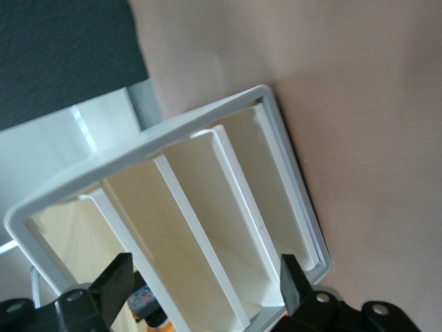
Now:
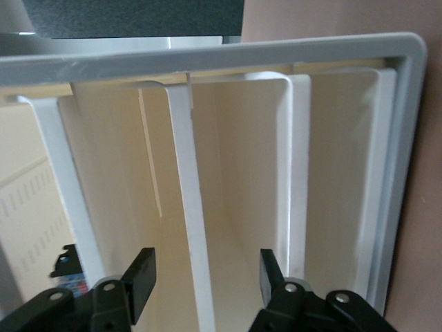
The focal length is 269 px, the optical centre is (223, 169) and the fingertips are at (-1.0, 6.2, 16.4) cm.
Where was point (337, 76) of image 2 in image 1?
[235, 115]
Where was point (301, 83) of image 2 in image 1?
[219, 130]
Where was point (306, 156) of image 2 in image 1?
[239, 164]
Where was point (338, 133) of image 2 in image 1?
[250, 142]
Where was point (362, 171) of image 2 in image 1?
[271, 158]
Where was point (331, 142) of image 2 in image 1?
[249, 149]
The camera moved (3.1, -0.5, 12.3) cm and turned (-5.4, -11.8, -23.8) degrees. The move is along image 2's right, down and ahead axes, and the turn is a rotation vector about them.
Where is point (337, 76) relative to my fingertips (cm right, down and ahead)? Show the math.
In image 1: (235, 115)
Lens distortion: small
Corrected for the turn = (235, 115) rotated by (5.4, 11.8, 23.8) degrees = (319, 108)
Shift in y = 108 - 76 = 32 px
Pixels from centre = 108 - 169 = -61 px
Depth = (focal length · move down - pixels from centre · move ahead) / shift = (269 · (-0.5) - (-61) · 12.3) / 32 = (-134.5 - (-750.3)) / 32 = 615.8 / 32 = 19.2 cm
Right of the camera = (x - centre x) · depth / focal length = (337 - 223) · 19.2 / 269 = 8.1 cm
Down from the camera = (y - centre y) · depth / focal length = (76 - 169) · 19.2 / 269 = -6.6 cm
Offset = (right, down, depth) - fingertips = (8.1, -6.6, 19.2) - (-1.0, 6.2, 16.4) = (9.1, -12.8, 2.8) cm
Is that point where the fingertips would close? no
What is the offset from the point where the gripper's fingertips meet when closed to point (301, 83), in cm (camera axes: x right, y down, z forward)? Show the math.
In image 1: (219, 130)
Lens distortion: small
Corrected for the turn = (219, 130) rotated by (5.4, 11.8, 23.8) degrees = (296, 117)
Shift in y = 117 - 83 = 34 px
Pixels from centre = 117 - 169 = -52 px
Depth = (focal length · move down - pixels from centre · move ahead) / shift = (269 · (-0.5) - (-52) · 12.3) / 34 = (-134.5 - (-639.6)) / 34 = 505.1 / 34 = 14.9 cm
Right of the camera = (x - centre x) · depth / focal length = (301 - 223) · 14.9 / 269 = 4.3 cm
Down from the camera = (y - centre y) · depth / focal length = (83 - 169) · 14.9 / 269 = -4.8 cm
Offset = (right, down, depth) - fingertips = (4.3, -4.8, 14.9) - (-1.0, 6.2, 16.4) = (5.3, -11.0, -1.5) cm
Is that point where the fingertips would close? no
